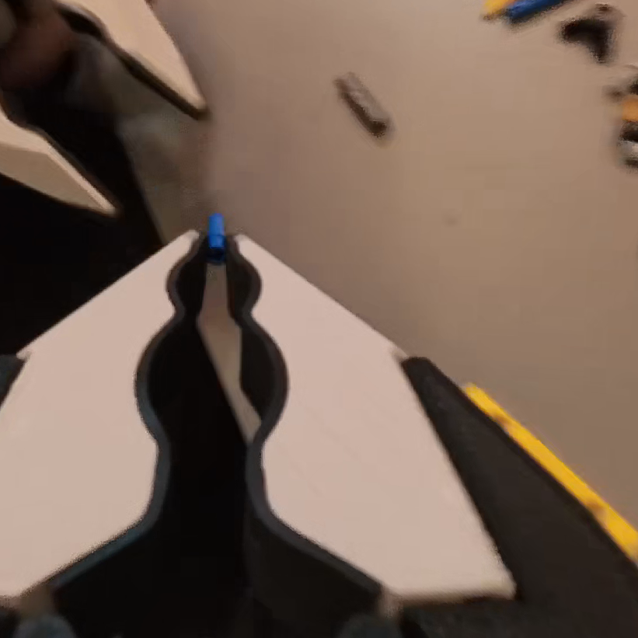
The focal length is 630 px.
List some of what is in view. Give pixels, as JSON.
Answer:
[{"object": "blue pin", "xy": [214, 226]}]

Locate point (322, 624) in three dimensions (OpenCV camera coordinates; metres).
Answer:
(0.000, 0.035, 0.074)

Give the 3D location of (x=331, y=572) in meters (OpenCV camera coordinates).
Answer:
(0.001, 0.027, 0.069)

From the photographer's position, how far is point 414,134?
0.219 metres

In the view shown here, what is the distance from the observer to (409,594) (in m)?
0.067

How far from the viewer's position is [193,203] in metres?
0.242

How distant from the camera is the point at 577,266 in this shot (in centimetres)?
19.9

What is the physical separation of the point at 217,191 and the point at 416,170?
0.075m

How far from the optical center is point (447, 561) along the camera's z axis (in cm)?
7.1

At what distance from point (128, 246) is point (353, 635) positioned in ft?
0.698

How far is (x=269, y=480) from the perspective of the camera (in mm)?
76

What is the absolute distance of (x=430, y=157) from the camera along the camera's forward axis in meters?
0.216

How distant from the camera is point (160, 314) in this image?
0.102 m
